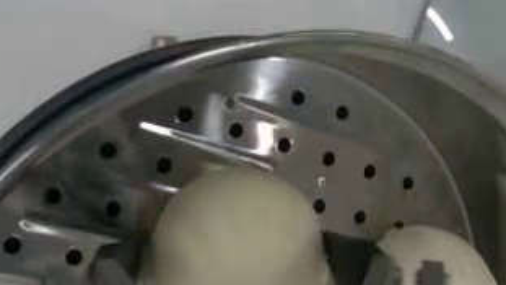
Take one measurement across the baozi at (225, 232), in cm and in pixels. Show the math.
Actual size ≈ 7.4 cm
Edge pixels: (153, 234), (320, 230)
Size in the image = √((320 - 153)² + (234 - 230)²) = 167 px
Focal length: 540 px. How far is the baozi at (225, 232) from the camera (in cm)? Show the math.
Distance = focal length × actual size / size in the image = 540 × 7.4 / 167 = 23.9 cm
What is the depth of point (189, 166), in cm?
23.4
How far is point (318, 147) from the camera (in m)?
0.253
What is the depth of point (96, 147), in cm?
21.9
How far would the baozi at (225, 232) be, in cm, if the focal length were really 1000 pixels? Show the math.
Distance = focal length × actual size / size in the image = 1000 × 7.4 / 167 = 44.3 cm
